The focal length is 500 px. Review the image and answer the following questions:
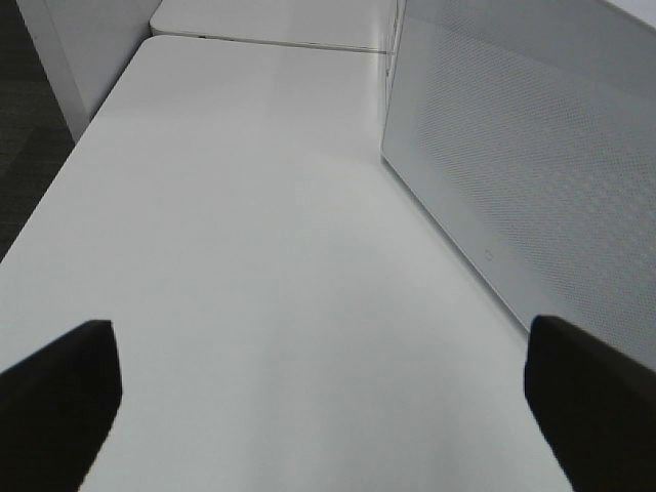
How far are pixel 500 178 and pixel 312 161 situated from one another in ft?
0.73

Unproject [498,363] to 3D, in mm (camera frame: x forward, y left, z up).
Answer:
(387, -131, -106)

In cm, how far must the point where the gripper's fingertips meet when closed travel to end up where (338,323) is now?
28.9

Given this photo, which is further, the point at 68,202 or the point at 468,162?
the point at 68,202

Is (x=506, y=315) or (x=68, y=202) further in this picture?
(x=68, y=202)

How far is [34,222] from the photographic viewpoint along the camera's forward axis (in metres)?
0.47

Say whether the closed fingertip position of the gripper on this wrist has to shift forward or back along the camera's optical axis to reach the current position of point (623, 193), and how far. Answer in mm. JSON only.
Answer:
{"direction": "forward", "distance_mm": 157}

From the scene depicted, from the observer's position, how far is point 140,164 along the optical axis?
0.53 m

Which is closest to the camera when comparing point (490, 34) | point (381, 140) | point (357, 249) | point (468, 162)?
point (490, 34)

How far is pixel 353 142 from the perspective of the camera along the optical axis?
561 mm

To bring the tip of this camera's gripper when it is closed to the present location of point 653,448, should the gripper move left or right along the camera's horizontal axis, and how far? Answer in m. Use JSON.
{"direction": "right", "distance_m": 0.052}

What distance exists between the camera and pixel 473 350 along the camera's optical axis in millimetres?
394

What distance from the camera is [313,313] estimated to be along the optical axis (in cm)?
41.2

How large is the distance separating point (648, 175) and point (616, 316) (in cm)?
9.3

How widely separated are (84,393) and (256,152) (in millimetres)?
457

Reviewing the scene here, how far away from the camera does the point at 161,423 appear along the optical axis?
34.7cm

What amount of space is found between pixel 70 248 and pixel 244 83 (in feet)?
0.97

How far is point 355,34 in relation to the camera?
0.72 m

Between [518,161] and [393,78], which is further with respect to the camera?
[393,78]

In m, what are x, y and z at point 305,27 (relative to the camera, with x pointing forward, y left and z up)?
(0.733, 0.029, 0.284)

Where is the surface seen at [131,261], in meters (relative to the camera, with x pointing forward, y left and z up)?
(0.440, 0.168, -0.033)

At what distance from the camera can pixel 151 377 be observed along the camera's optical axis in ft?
1.21

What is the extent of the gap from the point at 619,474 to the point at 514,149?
288 millimetres

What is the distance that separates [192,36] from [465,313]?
54.4 centimetres

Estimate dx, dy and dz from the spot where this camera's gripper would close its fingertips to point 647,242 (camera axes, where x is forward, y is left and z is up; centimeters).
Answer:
(15.2, -17.2, 2.2)

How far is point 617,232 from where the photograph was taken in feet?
0.95

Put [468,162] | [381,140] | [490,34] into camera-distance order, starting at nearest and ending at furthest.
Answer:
[490,34]
[468,162]
[381,140]
